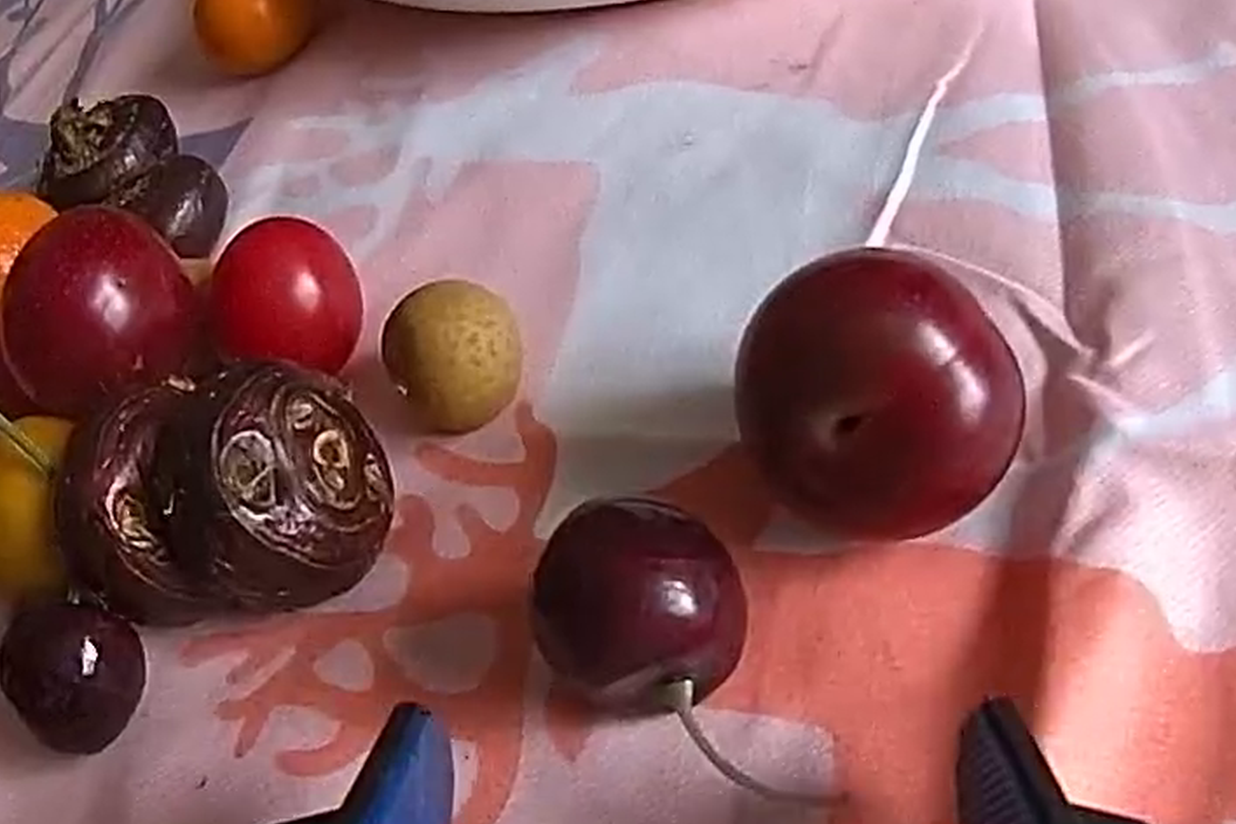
- range to the dark wrinkled fruit at x=274, y=472 (cm): 14.8
- the dark cherry at x=634, y=582 width (cm): 2.7
- distance from the dark wrinkled fruit at x=274, y=472 to the dark cherry at x=634, y=582 (cm): 5.9
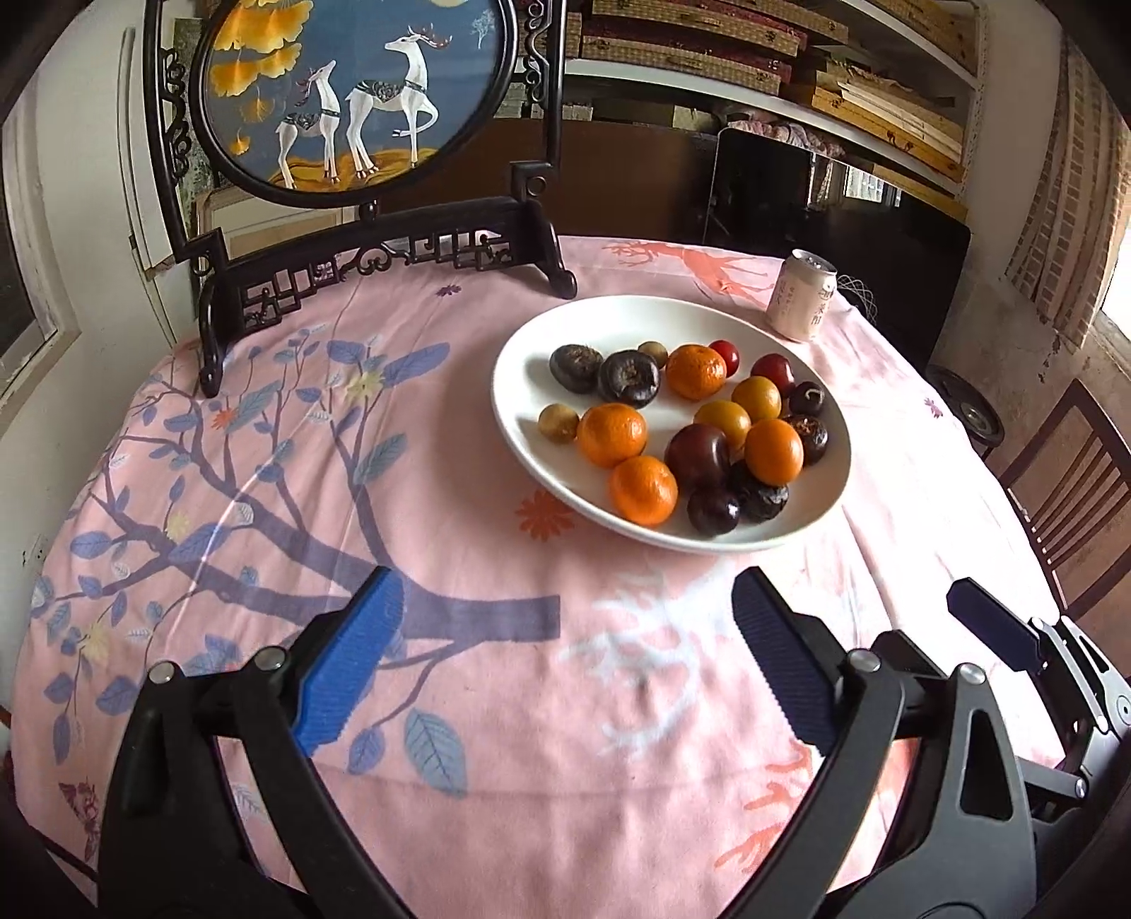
- range to the dark wrinkled fruit at x=575, y=365 (cm): 29.8
- the dark wrinkled fruit at x=575, y=365 width (cm): 3.4
- distance from the dark cherry at x=712, y=508 to the plate at x=606, y=324 (cm): 19.8
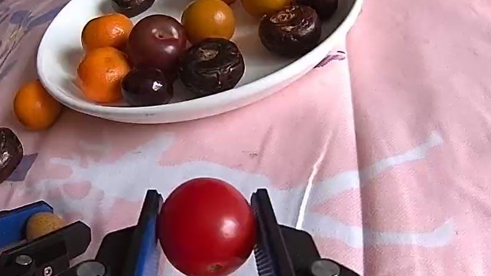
- range to the tangerine at x=102, y=69 (cm): 22.4
- the red tomato at x=206, y=220 width (cm): 2.9
- distance from the red tomato at x=206, y=220 to the tangerine at x=102, y=69 (cm): 15.1
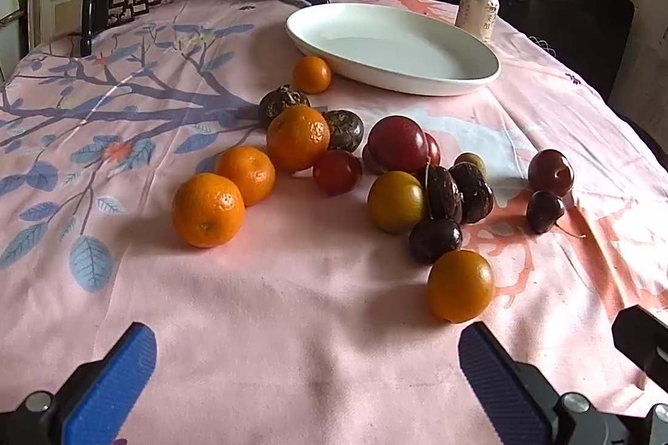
- range to the dark cherry at x=549, y=171 (cm): 23.9
- distance from the large orange at x=207, y=204 to the dark cherry at x=549, y=171 (cm): 24.4
